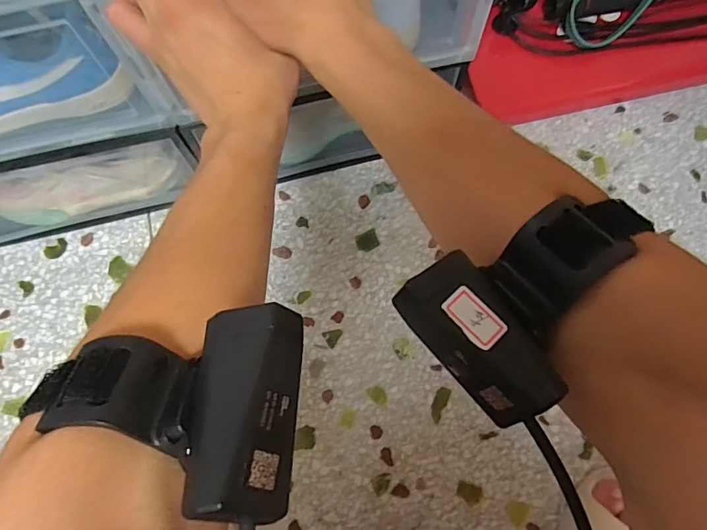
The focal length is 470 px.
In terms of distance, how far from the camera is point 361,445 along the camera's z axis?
23.21 inches

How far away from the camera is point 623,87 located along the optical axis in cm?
73.0

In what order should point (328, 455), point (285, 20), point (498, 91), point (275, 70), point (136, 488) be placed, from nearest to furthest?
point (136, 488) < point (285, 20) < point (275, 70) < point (328, 455) < point (498, 91)

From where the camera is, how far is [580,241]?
7.24 inches

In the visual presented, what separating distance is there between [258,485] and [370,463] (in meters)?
0.471

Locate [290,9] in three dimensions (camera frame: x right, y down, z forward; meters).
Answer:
(-0.035, -0.143, 0.265)

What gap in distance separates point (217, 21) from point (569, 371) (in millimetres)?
266

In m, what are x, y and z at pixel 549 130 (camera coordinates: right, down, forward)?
(0.295, -0.203, 0.715)

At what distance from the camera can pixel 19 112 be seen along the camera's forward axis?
48.6cm

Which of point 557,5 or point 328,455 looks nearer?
point 328,455

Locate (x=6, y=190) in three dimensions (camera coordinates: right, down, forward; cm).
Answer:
(-47.4, -10.2, 64.8)

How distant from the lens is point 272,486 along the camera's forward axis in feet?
0.504

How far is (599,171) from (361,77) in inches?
22.50

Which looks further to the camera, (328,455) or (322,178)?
(322,178)

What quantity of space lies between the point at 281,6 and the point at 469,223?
0.529 feet

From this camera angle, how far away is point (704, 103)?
73.5cm

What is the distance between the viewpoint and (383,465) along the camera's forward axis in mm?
583

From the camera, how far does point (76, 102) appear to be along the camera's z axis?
48.8 centimetres

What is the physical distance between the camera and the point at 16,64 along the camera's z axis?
1.467ft

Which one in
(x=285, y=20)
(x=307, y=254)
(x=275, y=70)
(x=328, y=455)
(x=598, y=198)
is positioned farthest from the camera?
(x=307, y=254)

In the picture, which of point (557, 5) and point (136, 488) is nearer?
point (136, 488)

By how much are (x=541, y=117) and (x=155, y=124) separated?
58.0 centimetres
